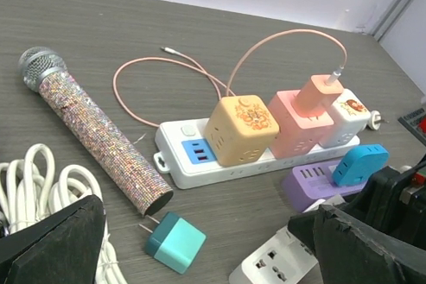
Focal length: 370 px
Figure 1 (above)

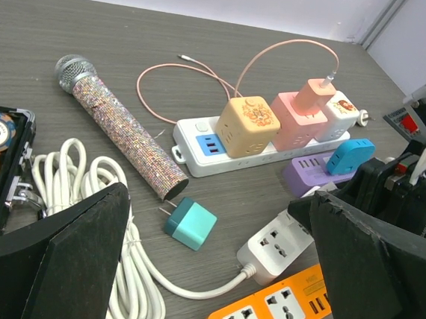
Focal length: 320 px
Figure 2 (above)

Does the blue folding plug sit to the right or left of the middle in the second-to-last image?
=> right
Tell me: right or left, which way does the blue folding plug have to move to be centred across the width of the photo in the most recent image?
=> left
